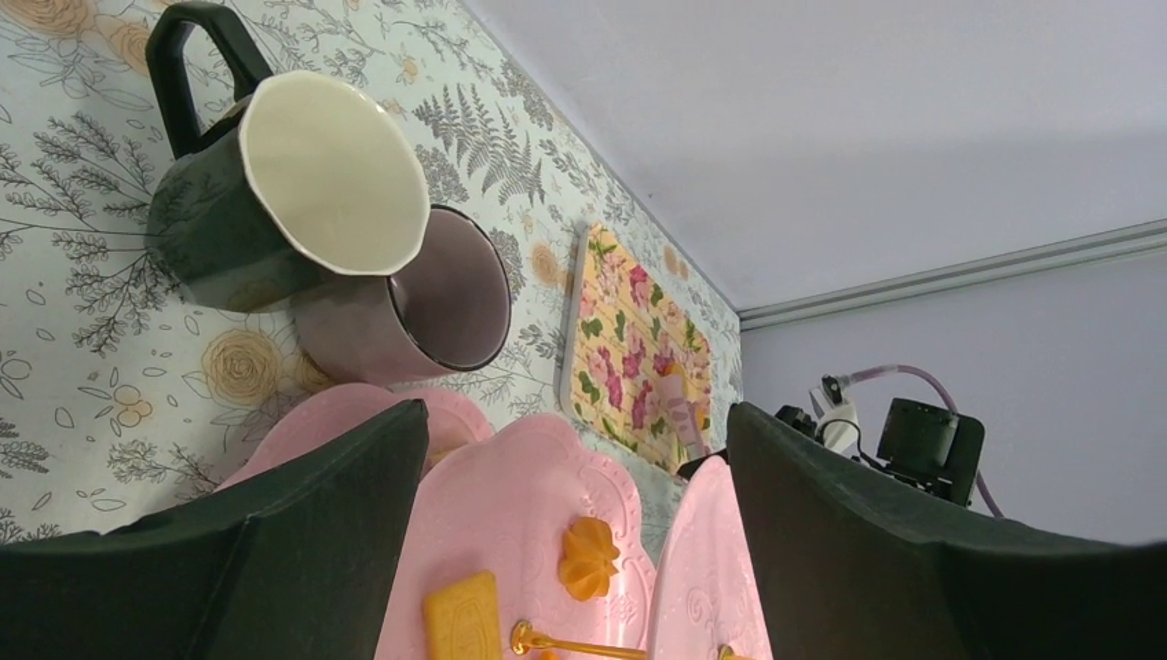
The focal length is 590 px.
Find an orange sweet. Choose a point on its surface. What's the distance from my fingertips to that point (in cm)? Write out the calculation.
Where the fingertips would meet: pixel (577, 411), depth ~ 14.9 cm
Orange sweet: pixel (589, 549), depth ~ 30.7 cm
Ahead = object depth - fingertip depth = 30.7 - 14.9 = 15.8 cm
Right of the fingertips ~ 0.4 cm
Down from the fingertips ~ 9.2 cm
Straight-line distance = sqrt(ahead**2 + right**2 + down**2) = sqrt(15.8**2 + 0.4**2 + 9.2**2) = 18.3 cm
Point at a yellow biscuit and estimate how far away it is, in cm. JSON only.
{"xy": [460, 608], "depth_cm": 23.7}
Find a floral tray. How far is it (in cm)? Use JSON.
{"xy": [633, 333], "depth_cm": 64.5}
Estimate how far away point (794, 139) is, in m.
0.66
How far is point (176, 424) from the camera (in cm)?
26.5
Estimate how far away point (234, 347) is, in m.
0.29
